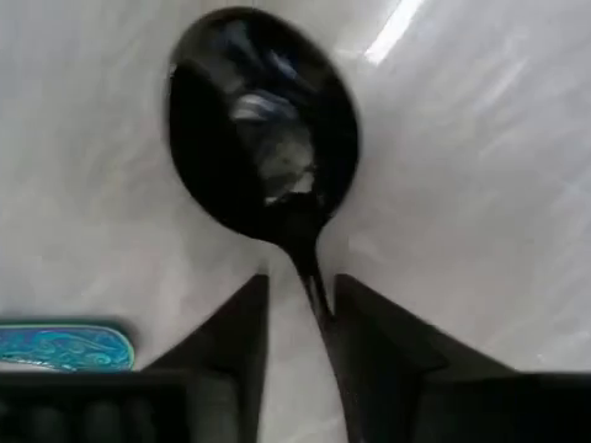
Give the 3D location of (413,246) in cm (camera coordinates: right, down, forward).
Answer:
(2.8, 0.6, 10.1)

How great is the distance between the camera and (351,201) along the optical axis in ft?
0.303

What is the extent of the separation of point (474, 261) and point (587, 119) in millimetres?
39

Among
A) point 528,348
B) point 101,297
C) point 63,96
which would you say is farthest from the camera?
point 528,348

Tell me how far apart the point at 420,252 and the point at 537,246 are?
0.094ft

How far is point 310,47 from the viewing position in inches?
3.07

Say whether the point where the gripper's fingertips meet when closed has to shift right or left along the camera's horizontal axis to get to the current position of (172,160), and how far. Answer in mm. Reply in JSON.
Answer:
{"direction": "left", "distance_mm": 28}

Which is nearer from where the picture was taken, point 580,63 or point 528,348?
point 580,63

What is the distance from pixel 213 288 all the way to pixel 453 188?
0.062 metres

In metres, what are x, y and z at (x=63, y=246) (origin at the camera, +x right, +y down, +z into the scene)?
(-0.054, 0.006, 0.089)

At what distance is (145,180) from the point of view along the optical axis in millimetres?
85

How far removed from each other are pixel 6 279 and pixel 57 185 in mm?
30

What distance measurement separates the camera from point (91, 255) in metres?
0.091

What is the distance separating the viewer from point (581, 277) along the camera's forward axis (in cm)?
10.9

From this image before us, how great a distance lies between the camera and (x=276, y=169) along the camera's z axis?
0.280 ft

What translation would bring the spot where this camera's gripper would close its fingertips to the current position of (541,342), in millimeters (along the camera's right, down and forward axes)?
(66, 14, 7)

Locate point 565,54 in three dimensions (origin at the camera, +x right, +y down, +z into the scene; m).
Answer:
(0.054, -0.034, 0.085)

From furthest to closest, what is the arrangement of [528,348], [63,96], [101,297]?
[528,348]
[101,297]
[63,96]

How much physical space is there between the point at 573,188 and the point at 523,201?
0.011 meters

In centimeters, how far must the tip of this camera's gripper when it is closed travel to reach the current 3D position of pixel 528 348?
6.6

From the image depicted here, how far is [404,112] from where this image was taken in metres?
0.085

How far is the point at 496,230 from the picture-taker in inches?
3.93

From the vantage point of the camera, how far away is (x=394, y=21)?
79 mm

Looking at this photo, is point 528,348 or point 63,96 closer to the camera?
point 63,96

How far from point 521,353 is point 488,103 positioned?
0.255ft

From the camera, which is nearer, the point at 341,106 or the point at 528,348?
the point at 341,106
